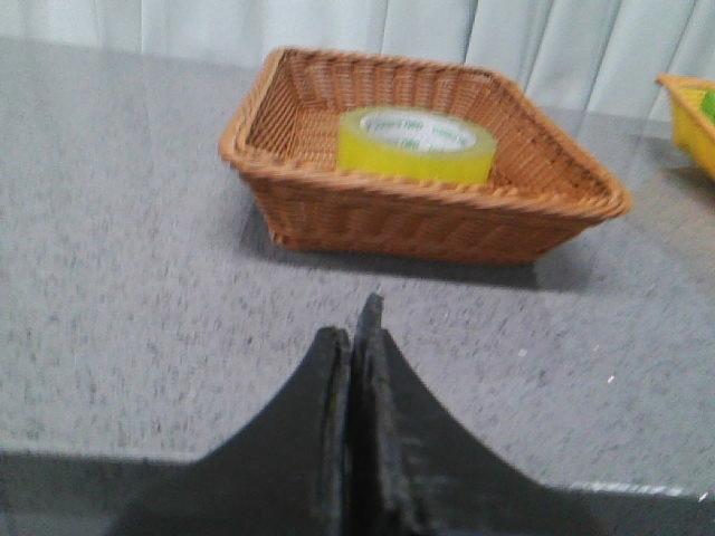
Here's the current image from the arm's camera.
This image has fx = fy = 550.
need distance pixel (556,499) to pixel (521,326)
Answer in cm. Roughly 25cm.
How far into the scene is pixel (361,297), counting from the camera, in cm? Estimated at 31cm.
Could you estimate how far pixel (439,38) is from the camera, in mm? Its depth is about 726mm.
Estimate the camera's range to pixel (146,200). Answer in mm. Looks like 373mm.
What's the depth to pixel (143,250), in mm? About 319mm.
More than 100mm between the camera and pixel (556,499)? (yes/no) No
